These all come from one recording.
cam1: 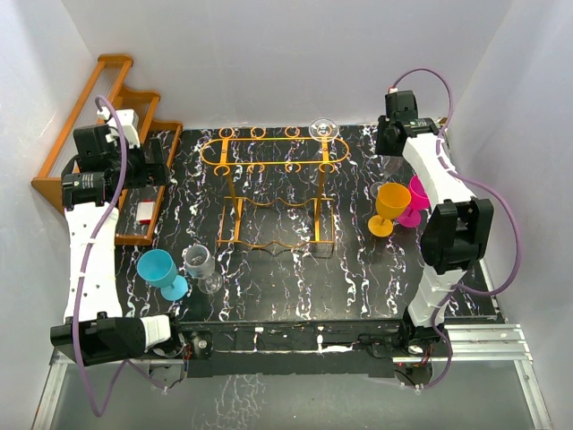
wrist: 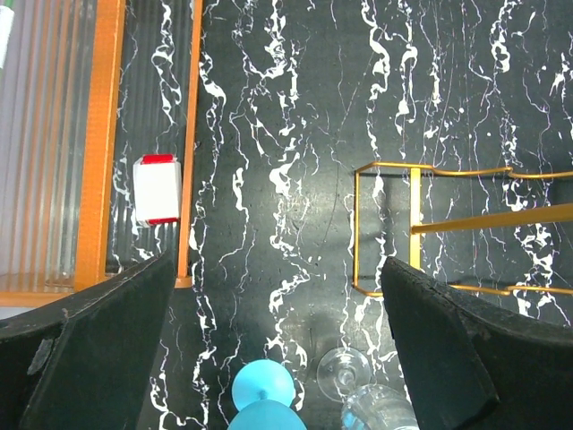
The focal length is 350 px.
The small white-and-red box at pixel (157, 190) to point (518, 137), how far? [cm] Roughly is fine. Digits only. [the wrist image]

47

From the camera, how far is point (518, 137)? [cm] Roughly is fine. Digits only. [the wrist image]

47

